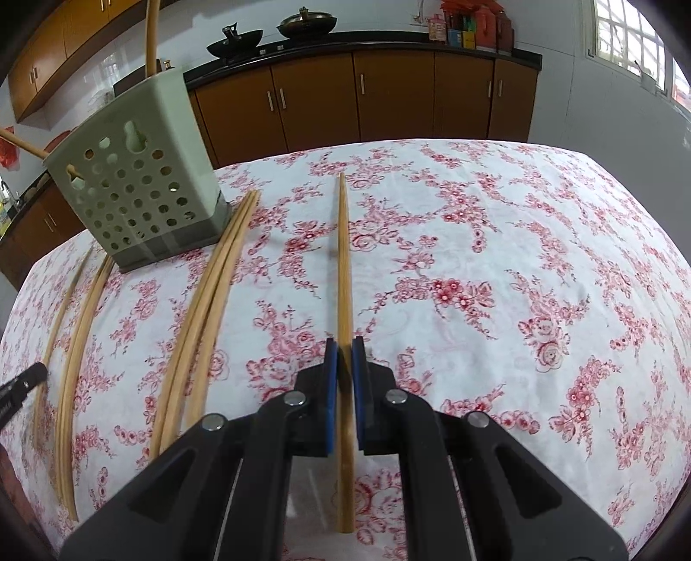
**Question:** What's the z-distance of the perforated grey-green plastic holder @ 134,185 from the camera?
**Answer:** 14.1 centimeters

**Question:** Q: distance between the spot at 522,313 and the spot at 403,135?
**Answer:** 140.5 centimeters

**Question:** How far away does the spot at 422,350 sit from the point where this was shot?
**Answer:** 12.9 centimeters

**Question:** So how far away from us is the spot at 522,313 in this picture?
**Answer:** 13.4 centimeters

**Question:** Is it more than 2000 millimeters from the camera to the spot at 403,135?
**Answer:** No

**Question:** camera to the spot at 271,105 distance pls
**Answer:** 102.7 centimeters

